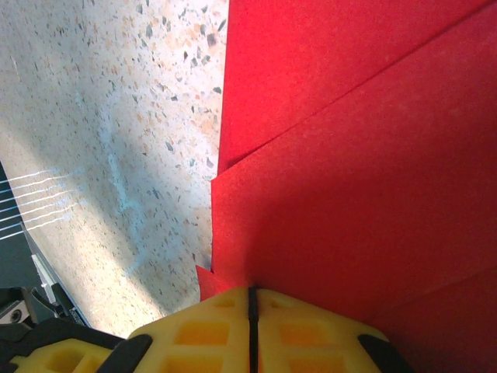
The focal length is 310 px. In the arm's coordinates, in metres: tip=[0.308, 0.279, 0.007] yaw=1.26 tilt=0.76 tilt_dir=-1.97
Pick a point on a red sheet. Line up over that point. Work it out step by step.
Red sheet: pixel (297, 54)
Going straight down, the gripper lands at: (257, 299)
Gap right in the picture ≈ 0.014 m
Gap up in the picture ≈ 0.068 m
Picture right, in the arm's axes = (cos(yaw), sin(yaw)) = (cos(1.26), sin(1.26)) = (0.306, 0.952)
Picture up, in the arm's axes = (-sin(yaw), cos(yaw)) = (-0.952, 0.306)
Move = gap right × picture right + gap up × picture up = 0.014 × (0.306, 0.952) + 0.068 × (-0.952, 0.306) = (-0.060, 0.034) m
Target = tip + move = (0.308, 0.279) + (-0.060, 0.034) = (0.248, 0.313) m
Length of the move = √((-0.060)² + 0.034²) = 0.069 m
Already lined up (within 0.02 m)? 0.069 ≥ 0.02, so no
